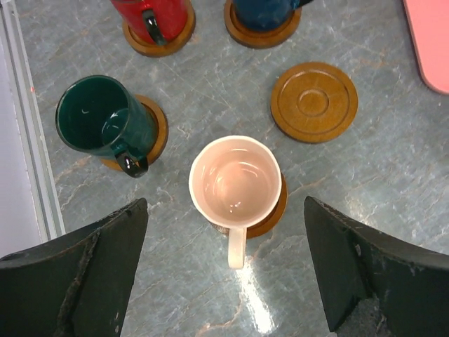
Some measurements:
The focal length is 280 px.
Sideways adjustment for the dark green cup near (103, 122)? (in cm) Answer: 16.6 cm to the left
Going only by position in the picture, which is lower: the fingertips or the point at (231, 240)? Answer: the point at (231, 240)
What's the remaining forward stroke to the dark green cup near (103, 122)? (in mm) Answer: 207 mm
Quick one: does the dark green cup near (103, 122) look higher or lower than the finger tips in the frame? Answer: higher
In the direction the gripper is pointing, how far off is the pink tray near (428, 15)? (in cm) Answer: 30.3 cm
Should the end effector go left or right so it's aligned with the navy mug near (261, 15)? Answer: right
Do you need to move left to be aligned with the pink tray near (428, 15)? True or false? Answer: false
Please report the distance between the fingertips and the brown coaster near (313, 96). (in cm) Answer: 26.2 cm
